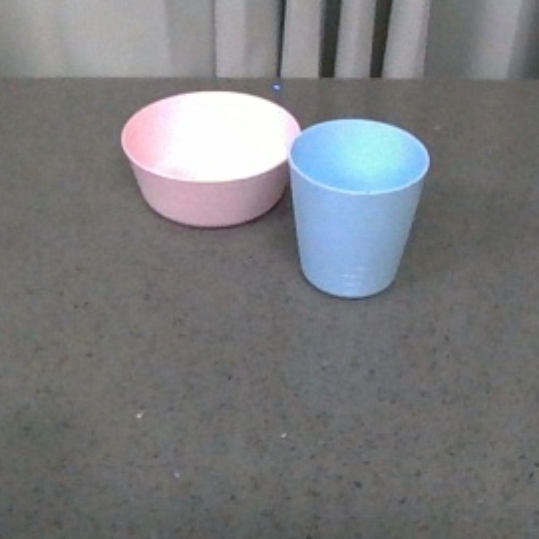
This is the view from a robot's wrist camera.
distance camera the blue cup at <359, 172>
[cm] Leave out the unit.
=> 47.8
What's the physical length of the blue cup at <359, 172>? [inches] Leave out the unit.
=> 4.1
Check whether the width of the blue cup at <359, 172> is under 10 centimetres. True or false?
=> true
